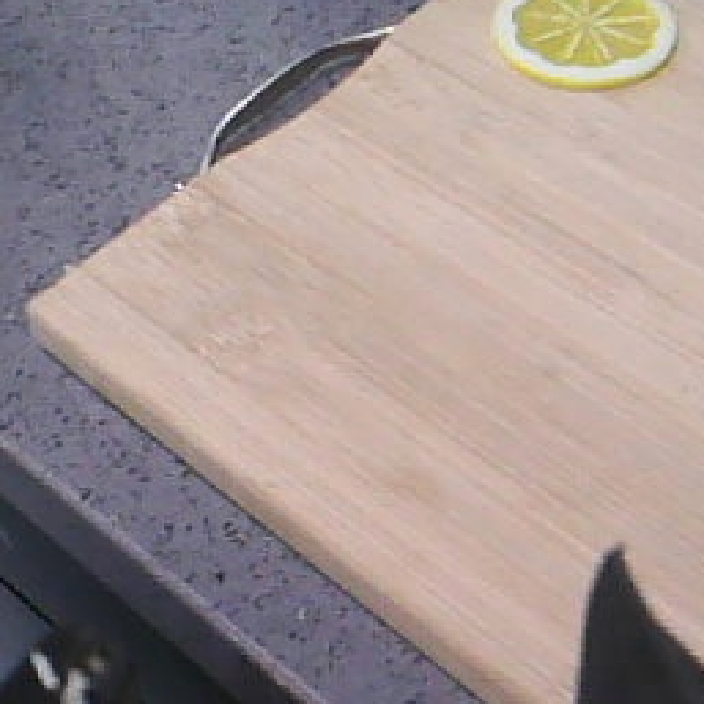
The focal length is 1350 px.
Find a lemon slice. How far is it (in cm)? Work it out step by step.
Pixel: (576, 28)
Opposite edges: (494, 30), (675, 30)
Size in pixels = 675 - 494 = 181 px
Real size ≈ 5.8 cm
Depth = focal length × real size / size in pixels = 1350 × 5.8 / 181 = 43.3 cm
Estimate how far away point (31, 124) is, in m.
0.446
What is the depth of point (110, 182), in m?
0.428
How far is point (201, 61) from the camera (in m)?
0.463
